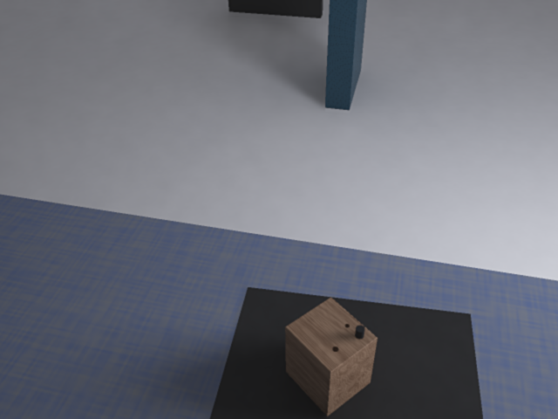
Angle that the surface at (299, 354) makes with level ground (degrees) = 90 degrees
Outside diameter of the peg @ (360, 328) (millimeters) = 8mm
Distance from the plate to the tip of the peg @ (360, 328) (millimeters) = 10mm
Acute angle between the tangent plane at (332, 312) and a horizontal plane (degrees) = 0 degrees
